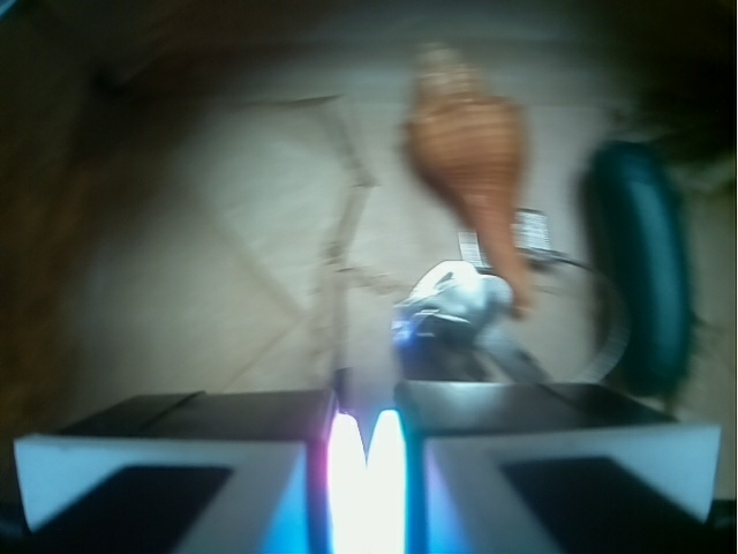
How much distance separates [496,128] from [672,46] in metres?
0.079

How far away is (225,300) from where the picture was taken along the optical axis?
125 millimetres

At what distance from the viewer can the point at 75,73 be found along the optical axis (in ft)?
0.347

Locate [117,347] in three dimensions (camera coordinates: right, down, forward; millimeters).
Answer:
(-80, 22, 126)

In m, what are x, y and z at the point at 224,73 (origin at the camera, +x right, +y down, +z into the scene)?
(-0.044, -0.073, 0.129)

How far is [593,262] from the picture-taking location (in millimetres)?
116

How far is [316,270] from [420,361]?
4.3 cm

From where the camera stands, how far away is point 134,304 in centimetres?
12.8

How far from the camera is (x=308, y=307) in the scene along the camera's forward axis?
0.122m

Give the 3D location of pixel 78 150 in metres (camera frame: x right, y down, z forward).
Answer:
(-0.092, -0.044, 0.122)

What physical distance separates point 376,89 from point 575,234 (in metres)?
0.081

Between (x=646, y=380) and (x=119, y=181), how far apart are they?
18.1 cm

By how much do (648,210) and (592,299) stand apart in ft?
0.100

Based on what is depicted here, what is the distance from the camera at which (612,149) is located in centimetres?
10.5

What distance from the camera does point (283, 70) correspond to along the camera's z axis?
12.9cm

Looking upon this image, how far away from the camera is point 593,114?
0.121 meters

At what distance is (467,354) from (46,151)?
0.144m

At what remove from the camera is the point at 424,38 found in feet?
0.405
